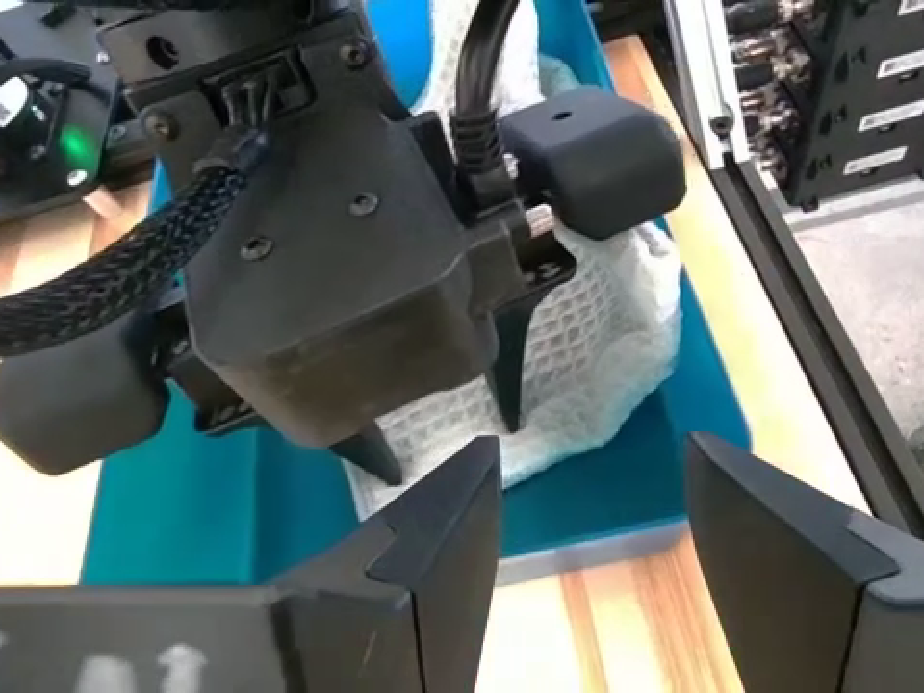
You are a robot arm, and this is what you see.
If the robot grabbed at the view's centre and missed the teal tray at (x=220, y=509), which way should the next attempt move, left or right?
left
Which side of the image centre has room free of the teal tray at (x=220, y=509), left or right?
right
